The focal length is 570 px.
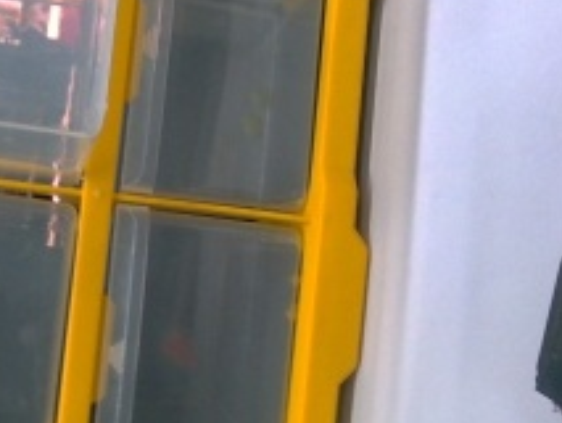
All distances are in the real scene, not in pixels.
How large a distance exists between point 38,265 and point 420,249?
145 millimetres

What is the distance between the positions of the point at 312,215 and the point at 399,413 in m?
0.086

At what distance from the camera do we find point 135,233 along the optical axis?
0.709ft

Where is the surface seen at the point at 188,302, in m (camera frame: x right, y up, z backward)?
(-0.038, -0.037, -0.230)

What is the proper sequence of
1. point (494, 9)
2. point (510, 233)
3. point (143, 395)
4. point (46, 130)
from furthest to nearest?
point (143, 395)
point (494, 9)
point (510, 233)
point (46, 130)

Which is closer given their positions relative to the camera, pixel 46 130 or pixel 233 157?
pixel 46 130

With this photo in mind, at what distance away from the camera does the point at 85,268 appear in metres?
0.212

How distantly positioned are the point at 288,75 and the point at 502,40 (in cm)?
9.2

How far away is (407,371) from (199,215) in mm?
100

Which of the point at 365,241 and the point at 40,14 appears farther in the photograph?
the point at 365,241

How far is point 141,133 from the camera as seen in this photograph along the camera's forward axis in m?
0.221

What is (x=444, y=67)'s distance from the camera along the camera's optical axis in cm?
21.7

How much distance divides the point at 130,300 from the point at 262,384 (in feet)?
0.226

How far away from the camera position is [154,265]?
0.224 m

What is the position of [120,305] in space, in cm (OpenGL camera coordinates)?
(-6.2, -3.6, -21.4)

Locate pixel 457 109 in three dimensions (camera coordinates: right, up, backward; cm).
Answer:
(6.0, 3.5, -20.7)

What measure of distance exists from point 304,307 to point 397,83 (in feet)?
0.330

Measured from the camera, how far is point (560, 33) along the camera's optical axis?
169mm

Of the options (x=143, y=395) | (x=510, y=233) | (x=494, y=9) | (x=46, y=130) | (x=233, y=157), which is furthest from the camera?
(x=233, y=157)

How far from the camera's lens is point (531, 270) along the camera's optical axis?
6.58 inches

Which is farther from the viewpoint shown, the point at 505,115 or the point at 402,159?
the point at 402,159

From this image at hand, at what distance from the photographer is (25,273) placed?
0.210 meters

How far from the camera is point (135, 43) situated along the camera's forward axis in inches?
8.83
